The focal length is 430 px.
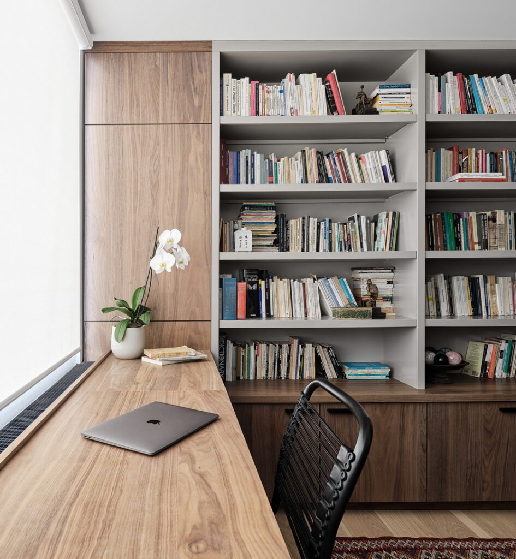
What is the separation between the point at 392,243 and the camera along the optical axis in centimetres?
251

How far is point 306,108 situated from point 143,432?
193 cm

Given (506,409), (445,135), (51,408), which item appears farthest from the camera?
(445,135)

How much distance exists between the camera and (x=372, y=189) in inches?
93.1

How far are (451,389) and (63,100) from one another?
2459 millimetres

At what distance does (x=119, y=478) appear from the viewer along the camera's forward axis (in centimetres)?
92

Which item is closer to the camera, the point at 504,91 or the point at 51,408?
the point at 51,408

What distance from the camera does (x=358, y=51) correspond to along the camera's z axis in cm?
237

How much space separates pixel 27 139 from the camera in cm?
159

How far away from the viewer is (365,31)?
2289 mm

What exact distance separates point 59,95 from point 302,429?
1.82m

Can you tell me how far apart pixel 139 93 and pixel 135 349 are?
4.57 ft

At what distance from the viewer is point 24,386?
155 cm

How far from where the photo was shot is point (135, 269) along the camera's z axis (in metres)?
2.38

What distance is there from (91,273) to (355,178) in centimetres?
157

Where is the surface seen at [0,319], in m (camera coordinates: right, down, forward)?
(-0.82, 0.13, 1.37)

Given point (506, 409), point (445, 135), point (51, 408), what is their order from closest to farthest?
1. point (51, 408)
2. point (506, 409)
3. point (445, 135)

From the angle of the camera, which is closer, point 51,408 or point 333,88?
point 51,408

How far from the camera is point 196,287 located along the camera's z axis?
2.39m

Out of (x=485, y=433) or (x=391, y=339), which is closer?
(x=485, y=433)

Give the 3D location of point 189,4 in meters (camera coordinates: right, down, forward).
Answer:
(-0.32, -1.29, 2.03)

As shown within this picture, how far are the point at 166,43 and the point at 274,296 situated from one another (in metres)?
1.52

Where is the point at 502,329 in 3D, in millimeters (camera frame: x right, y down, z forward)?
(1542, 319, 2734)
